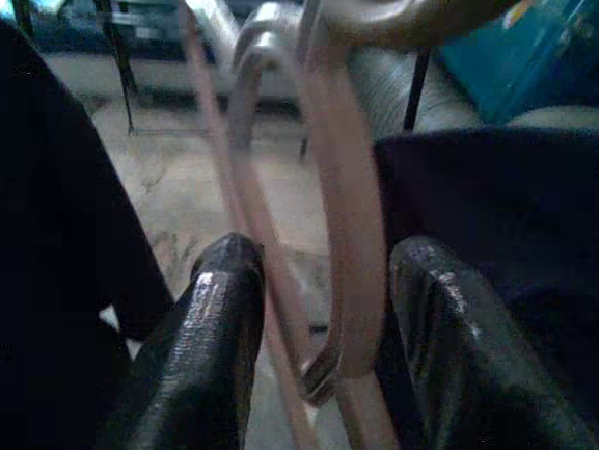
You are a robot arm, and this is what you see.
[request] distance camera point [572, 34]
(in m) Use a full sentence.
[reply] The picture puts point [572, 34] at a depth of 0.530 m.
[request] camera to point [496, 338] distance pls
(in m) Use a full sentence.
[reply] The range from the camera to point [496, 338] is 0.062 m.
[request] Are the camera and point [186, 234] less than 0.4 m apart? Return a boolean.
[reply] False
[request] Distance from camera: which is greater, point [356, 193] or point [559, 59]? Use a full sentence.
[reply] Of the two, point [356, 193] and point [559, 59], the farther is point [559, 59].
